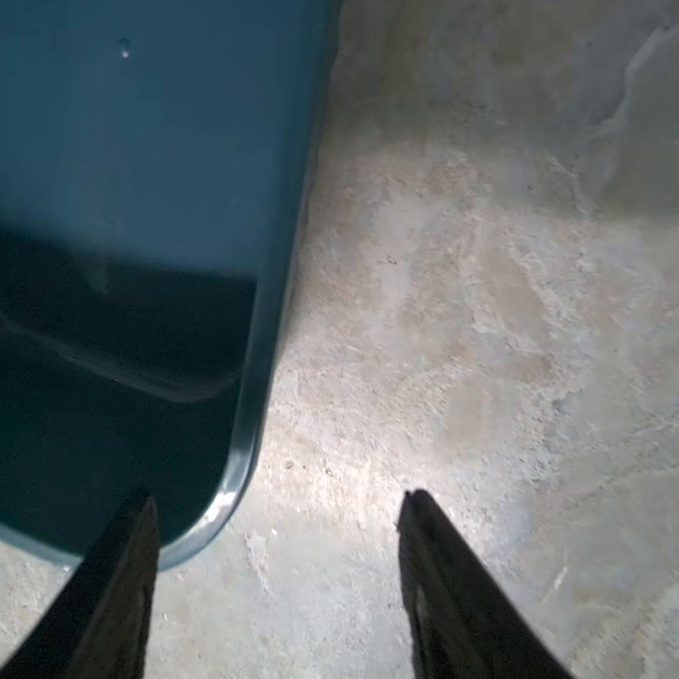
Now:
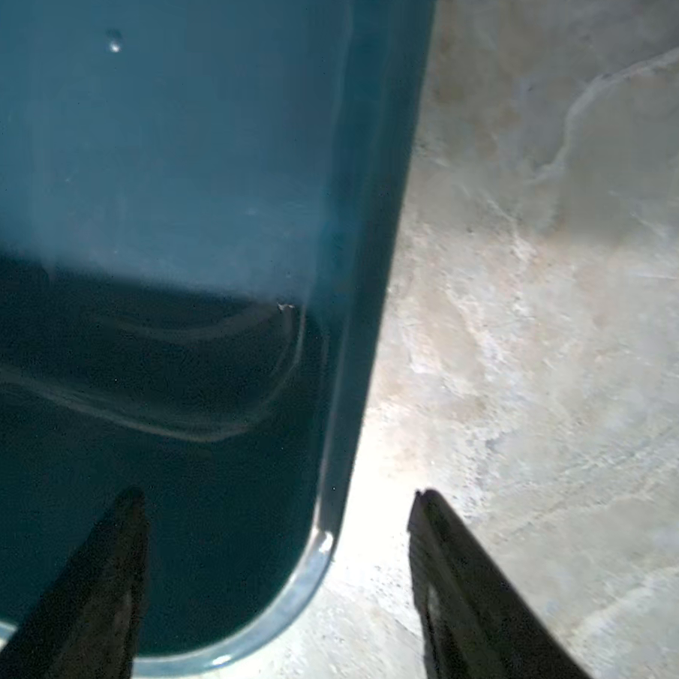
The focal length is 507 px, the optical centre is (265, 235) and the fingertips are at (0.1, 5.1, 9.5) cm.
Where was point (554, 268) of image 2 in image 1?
[618, 222]
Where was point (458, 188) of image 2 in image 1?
[518, 147]
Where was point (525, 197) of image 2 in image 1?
[586, 152]
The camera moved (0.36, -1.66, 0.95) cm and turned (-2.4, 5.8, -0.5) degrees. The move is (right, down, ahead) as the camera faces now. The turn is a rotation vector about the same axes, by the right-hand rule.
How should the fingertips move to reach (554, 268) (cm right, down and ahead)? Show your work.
Match in image 1: (618, 222)
Lens distortion: small
Corrected for the turn = (618, 222) rotated by (2.4, -5.8, 0.5) degrees = (547, 205)
Parallax in y = 205 - 268 = -63 px
Pixels from centre = 205 - 235 = -30 px
Depth = (focal length * move down - pixels from centre * move ahead) / parallax = (507 * (-1.66) - (-30) * 0.95) / (-63) = (-841.62 - (-28.5)) / (-63) = -813.12 / (-63) = 12.9 cm
Right of the camera = (x - centre x) * depth / focal length = (554 - 265) * 12.9 / 507 = 7.4 cm
Down from the camera = (y - centre y) * depth / focal length = (268 - 235) * 12.9 / 507 = 0.8 cm
From the fingertips = (right, down, depth) - fingertips = (7.4, 0.8, 12.9) - (0.1, 5.1, 9.5) = (7.3, -4.3, 3.4) cm
Would the fingertips close on that exact spot? no
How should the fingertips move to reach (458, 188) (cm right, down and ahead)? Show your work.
Match in image 1: (518, 147)
Lens distortion: small
Corrected for the turn = (518, 147) rotated by (2.4, -5.8, 0.5) degrees = (459, 131)
Parallax in y = 131 - 188 = -57 px
Pixels from centre = 131 - 235 = -104 px
Depth = (focal length * move down - pixels from centre * move ahead) / parallax = (507 * (-1.66) - (-104) * 0.95) / (-57) = (-841.62 - (-98.8)) / (-57) = -742.82 / (-57) = 13.0 cm
Right of the camera = (x - centre x) * depth / focal length = (458 - 265) * 13.0 / 507 = 4.9 cm
Down from the camera = (y - centre y) * depth / focal length = (188 - 235) * 13.0 / 507 = -1.2 cm
From the fingertips = (right, down, depth) - fingertips = (4.9, -1.2, 13.0) - (0.1, 5.1, 9.5) = (4.8, -6.3, 3.5) cm
Would the fingertips close on that exact spot? no
